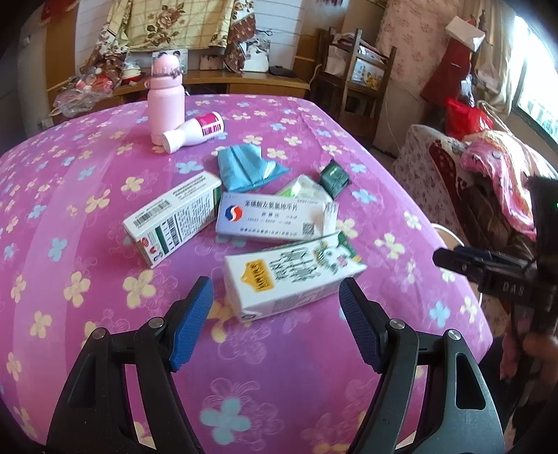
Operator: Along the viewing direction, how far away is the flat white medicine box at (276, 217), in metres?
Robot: ~0.220 m
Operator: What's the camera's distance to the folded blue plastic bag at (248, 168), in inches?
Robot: ~11.1 in
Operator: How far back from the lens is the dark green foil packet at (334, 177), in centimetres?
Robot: ~29.7 cm
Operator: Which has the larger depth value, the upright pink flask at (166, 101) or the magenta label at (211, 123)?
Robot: the magenta label
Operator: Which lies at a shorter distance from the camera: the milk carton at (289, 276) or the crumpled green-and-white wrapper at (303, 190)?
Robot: the milk carton
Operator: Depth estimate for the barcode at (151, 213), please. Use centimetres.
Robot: ~16.6 cm
